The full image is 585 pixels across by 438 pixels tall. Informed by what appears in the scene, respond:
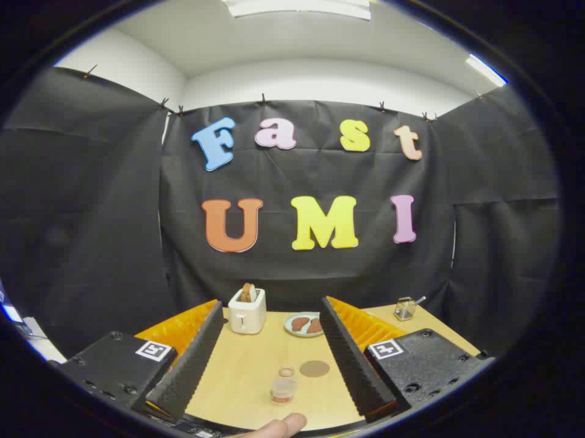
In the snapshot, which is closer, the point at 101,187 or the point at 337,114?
the point at 101,187

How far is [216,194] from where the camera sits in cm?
99.9

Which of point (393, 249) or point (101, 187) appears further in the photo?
point (393, 249)

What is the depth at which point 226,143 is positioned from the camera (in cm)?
101.9

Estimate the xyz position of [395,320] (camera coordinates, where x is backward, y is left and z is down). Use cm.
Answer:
(-74.8, -51.6, 54.3)

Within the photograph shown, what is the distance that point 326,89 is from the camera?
1100 millimetres

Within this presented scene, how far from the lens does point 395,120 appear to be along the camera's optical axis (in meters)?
1.090

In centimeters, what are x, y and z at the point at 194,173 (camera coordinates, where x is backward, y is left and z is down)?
(-99.4, 53.7, -29.8)

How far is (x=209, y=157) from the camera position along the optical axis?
3.308 feet

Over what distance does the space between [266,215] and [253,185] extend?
19.8 centimetres

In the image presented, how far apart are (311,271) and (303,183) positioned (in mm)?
519

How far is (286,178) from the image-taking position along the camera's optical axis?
1.026 m

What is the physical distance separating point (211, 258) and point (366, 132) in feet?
4.060

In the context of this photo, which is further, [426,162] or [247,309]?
[426,162]

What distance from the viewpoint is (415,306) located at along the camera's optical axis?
2.413 ft

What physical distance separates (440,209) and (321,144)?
894mm

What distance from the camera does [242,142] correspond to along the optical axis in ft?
3.370

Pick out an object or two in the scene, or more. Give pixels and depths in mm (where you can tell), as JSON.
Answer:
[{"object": "cup", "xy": [283, 390]}, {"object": "plate", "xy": [302, 324], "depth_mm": 767}, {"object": "toaster", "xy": [247, 311], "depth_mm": 664}]
